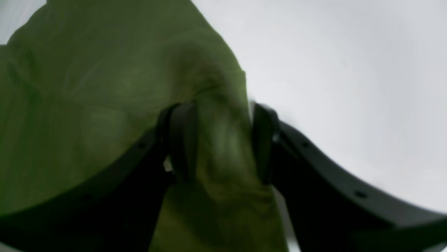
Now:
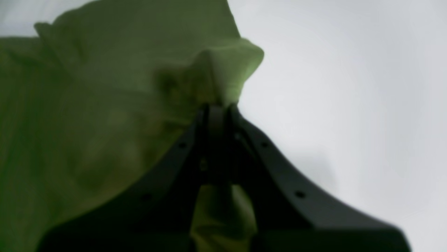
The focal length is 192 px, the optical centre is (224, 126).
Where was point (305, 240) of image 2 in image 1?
on the gripper
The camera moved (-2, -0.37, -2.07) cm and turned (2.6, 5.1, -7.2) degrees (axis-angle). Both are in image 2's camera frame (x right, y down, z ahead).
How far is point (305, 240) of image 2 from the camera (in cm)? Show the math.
Match in image 1: it moves with the camera, so can't triangulate
Depth ≈ 3.9 cm
